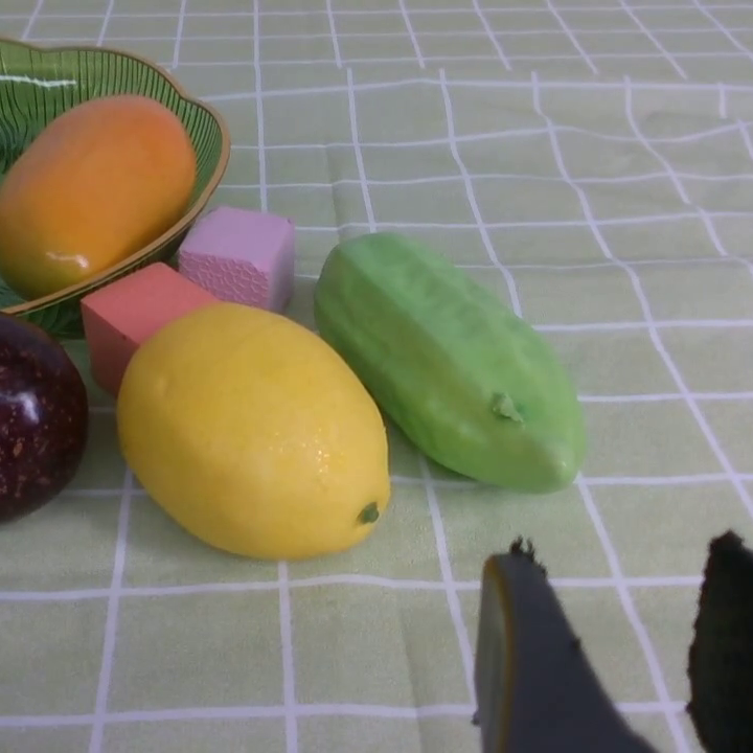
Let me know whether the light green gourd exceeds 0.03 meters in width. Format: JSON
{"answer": true}
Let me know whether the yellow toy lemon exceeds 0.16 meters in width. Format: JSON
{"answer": false}
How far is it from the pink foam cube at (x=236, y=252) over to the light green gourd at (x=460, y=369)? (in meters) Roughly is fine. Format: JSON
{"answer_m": 0.10}
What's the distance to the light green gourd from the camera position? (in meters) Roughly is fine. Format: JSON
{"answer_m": 0.29}
